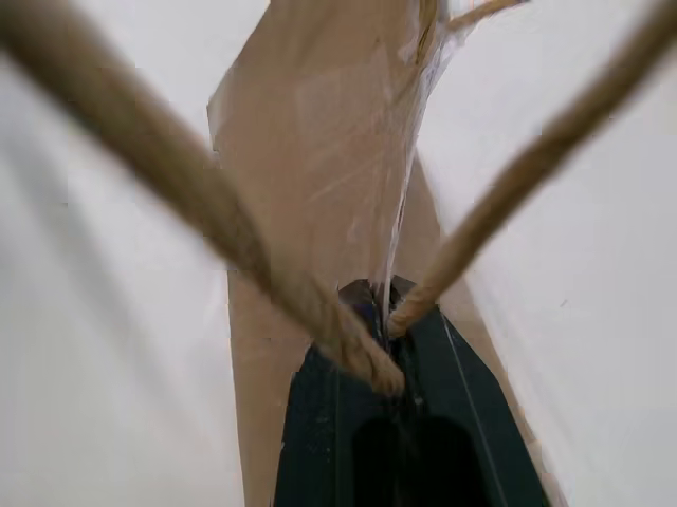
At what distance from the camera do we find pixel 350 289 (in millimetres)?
75

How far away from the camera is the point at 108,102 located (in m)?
0.165

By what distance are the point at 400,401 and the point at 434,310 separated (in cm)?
1.9

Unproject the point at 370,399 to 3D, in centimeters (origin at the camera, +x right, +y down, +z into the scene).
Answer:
(0.6, 2.2, 6.4)

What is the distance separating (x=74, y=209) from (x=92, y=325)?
0.056 metres

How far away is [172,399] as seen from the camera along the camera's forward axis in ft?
0.605

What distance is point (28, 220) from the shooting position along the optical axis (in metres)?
0.191

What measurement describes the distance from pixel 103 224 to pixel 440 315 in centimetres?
17.9

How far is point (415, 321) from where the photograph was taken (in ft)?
0.240

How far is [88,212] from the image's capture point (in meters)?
0.198

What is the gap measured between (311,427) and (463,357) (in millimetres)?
28

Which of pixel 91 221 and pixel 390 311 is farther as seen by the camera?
pixel 91 221

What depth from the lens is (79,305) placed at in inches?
7.34

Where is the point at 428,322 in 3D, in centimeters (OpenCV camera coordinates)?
(1.7, 1.2, 7.4)

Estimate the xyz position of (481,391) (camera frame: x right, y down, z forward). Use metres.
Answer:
(0.023, 0.021, 0.065)

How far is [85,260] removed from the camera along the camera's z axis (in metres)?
0.192

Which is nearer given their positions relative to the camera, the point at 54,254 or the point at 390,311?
the point at 390,311

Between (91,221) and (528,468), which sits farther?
(91,221)

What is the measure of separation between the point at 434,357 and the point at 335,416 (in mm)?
19

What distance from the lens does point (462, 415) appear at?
0.198 ft
